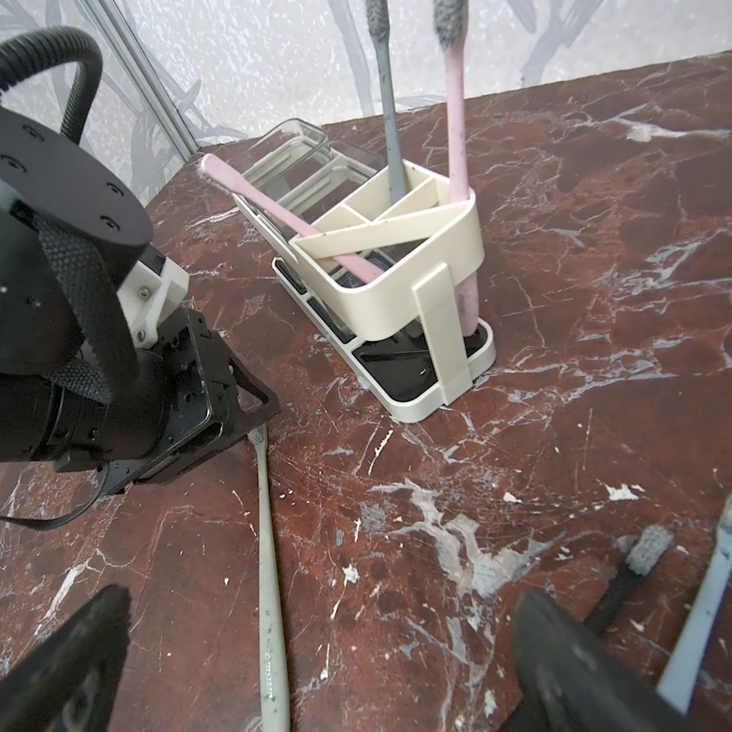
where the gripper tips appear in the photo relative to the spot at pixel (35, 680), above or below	above
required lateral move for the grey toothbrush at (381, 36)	right
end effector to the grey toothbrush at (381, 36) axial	0.181 metres
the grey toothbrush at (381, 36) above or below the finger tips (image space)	above
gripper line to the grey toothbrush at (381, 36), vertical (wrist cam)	up by 0.133 metres
